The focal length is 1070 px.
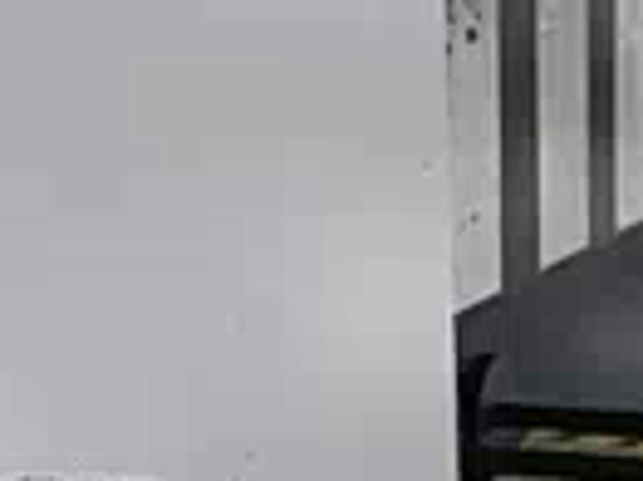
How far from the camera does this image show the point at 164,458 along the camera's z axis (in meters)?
0.410

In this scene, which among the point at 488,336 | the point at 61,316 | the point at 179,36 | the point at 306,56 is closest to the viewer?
the point at 61,316

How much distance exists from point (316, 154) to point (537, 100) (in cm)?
268.1

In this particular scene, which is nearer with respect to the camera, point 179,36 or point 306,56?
point 179,36

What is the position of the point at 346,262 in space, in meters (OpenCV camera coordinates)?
(0.014, 0.010, 0.520)

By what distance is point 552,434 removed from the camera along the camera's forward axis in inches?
121.15

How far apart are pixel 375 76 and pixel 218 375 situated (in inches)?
7.19

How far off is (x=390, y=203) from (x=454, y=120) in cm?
200.8

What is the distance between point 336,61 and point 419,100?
93 mm

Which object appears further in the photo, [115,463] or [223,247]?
[223,247]

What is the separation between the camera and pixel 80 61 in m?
0.363

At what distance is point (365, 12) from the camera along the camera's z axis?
0.527m

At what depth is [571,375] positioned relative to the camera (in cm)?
348.1

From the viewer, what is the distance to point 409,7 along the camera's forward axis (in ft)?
1.872

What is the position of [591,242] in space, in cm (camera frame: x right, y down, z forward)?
(94.6, 1.2, 365.8)

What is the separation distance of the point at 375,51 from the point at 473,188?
2.167 metres

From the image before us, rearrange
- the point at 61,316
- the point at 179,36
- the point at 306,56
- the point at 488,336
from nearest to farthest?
the point at 61,316 → the point at 179,36 → the point at 306,56 → the point at 488,336

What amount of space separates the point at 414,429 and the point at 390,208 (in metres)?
0.127

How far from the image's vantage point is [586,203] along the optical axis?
355.7cm

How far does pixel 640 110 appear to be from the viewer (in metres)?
4.274

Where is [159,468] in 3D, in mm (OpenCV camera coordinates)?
(-54, 81, 406)

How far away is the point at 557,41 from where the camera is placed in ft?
10.630
